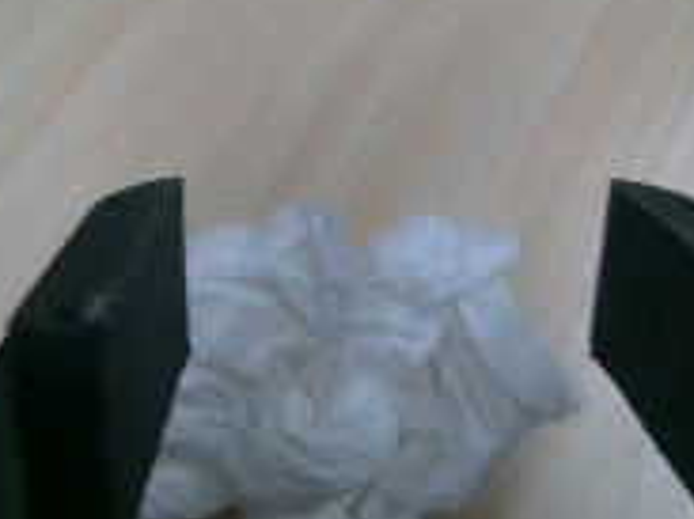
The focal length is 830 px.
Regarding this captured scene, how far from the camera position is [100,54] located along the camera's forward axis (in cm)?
16.3

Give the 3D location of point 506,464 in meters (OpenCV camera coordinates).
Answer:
(0.026, 0.033, 0.137)

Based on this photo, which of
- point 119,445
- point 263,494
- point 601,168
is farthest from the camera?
point 601,168

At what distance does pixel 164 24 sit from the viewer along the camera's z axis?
0.542 ft

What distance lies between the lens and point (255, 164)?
0.155 m

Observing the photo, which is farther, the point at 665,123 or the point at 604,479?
the point at 665,123

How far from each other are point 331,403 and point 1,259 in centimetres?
6.9

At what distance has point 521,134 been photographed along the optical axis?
0.518 ft

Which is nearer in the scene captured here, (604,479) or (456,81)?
(604,479)

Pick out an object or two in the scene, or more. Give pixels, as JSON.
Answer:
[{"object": "crumpled white tissue", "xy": [343, 395]}]

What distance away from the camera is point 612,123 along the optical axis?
159 mm

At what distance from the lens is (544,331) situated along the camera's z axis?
0.475 feet

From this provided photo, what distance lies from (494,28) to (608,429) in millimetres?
81

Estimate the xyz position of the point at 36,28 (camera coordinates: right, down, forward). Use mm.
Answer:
(-64, -48, 164)

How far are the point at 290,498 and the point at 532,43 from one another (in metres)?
0.100

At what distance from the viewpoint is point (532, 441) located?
0.454 ft

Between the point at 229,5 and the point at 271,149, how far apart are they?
35mm

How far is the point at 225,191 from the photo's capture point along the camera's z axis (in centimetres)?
15.3
